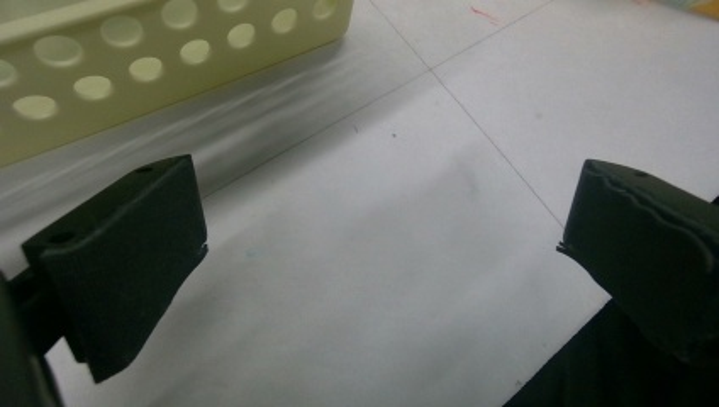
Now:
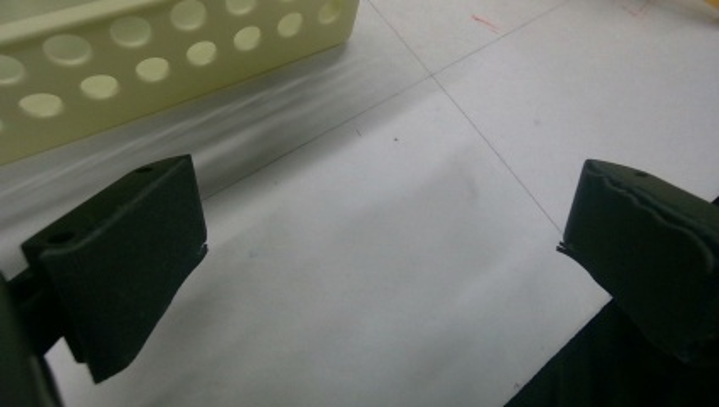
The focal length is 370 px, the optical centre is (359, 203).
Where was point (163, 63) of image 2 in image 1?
[157, 63]
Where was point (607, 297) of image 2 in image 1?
[608, 296]
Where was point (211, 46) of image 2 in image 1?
[204, 44]
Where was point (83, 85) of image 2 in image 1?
[77, 86]
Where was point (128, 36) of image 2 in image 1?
[119, 36]
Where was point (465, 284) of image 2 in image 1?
[465, 280]
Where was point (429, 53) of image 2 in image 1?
[428, 47]
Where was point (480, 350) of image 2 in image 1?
[481, 347]
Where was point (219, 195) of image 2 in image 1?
[216, 195]
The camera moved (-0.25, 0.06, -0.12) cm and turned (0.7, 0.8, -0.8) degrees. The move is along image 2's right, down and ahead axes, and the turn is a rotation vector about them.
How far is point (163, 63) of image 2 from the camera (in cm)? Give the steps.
In image 1: (157, 63)
Lens distortion: small
Corrected for the turn = (157, 63) rotated by (-0.7, -0.8, 0.8) degrees = (153, 64)
Parallax in x = 153 - 163 = -10 px
Pixels from centre = 153 - 359 = -206 px
Depth = (focal length * move right - pixels from centre * move ahead) / parallax = (370 * (-0.25) - (-206) * (-0.12)) / (-10) = (-92.5 - 24.72) / (-10) = -117.22 / (-10) = 11.7 cm
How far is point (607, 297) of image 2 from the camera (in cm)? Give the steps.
In image 1: (608, 296)
Lens distortion: small
Corrected for the turn = (608, 296) rotated by (-0.7, -0.8, 0.8) degrees = (600, 303)
Parallax in x = 600 - 607 = -7 px, too small to triangulate
Depth ≈ 13.1 cm
